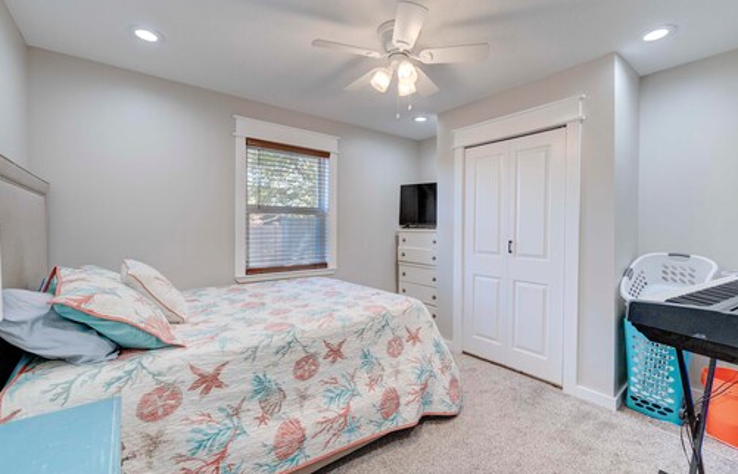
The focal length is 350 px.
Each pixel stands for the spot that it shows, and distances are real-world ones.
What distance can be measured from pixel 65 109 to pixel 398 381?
288 cm

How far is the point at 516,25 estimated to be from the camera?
6.55 feet

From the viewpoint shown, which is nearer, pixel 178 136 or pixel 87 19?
pixel 87 19

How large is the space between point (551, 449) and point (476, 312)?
137 cm

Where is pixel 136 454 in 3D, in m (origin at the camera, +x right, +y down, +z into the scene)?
(-0.83, 0.78, 1.28)

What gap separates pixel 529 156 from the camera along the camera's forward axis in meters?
2.75

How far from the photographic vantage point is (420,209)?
4.12 metres

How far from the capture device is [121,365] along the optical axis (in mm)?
1327

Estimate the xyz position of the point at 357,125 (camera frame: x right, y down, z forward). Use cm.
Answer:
(-12, -126, 397)

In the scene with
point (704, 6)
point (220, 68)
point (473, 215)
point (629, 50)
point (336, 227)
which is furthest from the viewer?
point (336, 227)

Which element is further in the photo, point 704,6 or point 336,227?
point 336,227

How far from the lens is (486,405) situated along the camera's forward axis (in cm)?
235

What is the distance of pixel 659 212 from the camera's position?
8.24ft

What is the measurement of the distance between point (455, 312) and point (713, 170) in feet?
7.20

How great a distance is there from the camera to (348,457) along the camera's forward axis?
1883 mm

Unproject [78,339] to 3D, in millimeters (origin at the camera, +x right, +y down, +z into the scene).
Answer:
(-1084, 386, 1346)

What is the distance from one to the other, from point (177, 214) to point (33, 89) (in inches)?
45.4

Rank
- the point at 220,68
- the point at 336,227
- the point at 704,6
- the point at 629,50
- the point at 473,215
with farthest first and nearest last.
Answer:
the point at 336,227, the point at 473,215, the point at 220,68, the point at 629,50, the point at 704,6

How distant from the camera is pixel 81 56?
251 cm

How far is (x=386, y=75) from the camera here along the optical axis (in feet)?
6.61

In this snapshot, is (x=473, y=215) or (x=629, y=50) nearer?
(x=629, y=50)

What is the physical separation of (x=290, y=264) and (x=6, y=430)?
2.65 meters

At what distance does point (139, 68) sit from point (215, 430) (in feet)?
8.67
